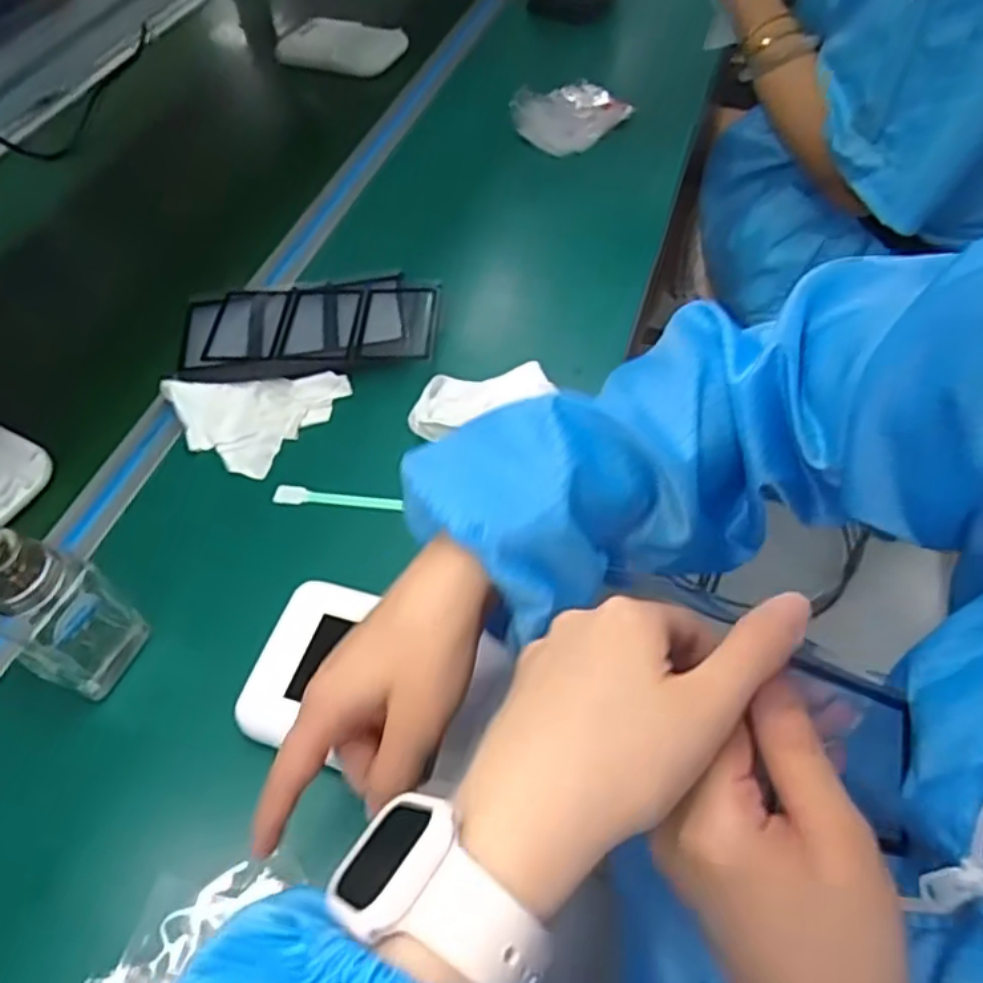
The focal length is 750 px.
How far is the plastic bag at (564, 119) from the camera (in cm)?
79.4
